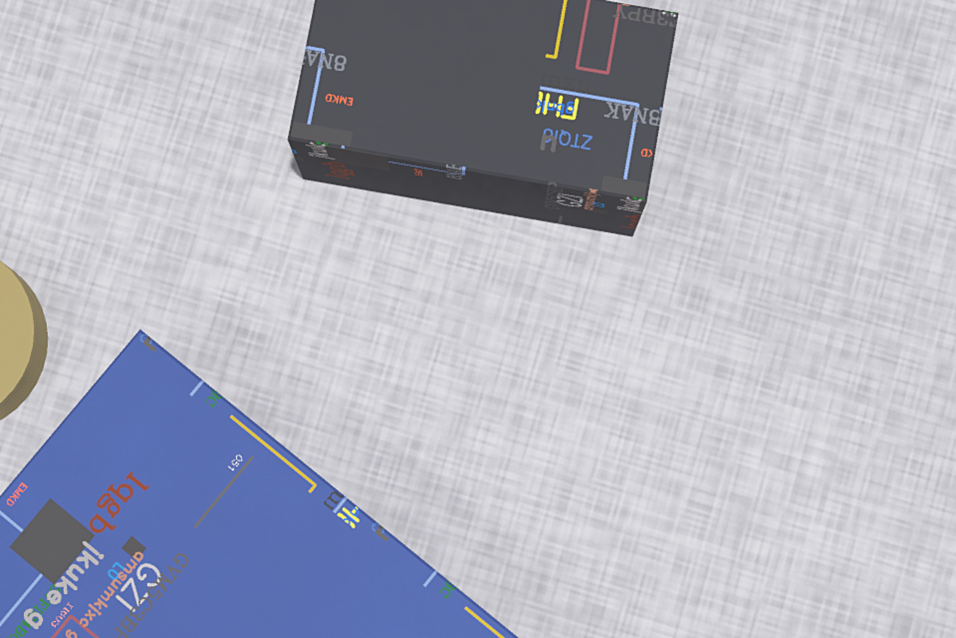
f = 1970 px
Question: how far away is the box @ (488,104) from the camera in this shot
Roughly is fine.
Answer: 0.55 metres

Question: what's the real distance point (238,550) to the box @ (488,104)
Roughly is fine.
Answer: 0.14 metres

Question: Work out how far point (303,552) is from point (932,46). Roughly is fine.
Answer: 0.25 metres

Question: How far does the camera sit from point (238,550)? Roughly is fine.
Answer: 0.54 metres

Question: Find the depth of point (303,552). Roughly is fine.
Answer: 0.54 metres

